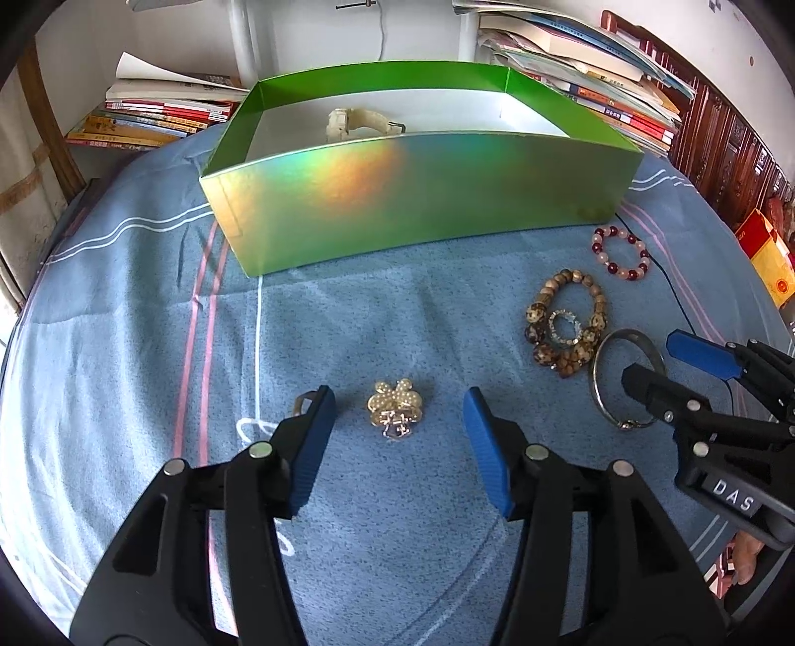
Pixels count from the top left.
(1) Would lifting the blue striped cloth at 149,348 straight up in the picture leave it on the left side of the image?
Solution: yes
(2) If a torch held at the camera lights two identical objects, which ends up lit more strongly, the cream watch or the pearl brooch?
Solution: the pearl brooch
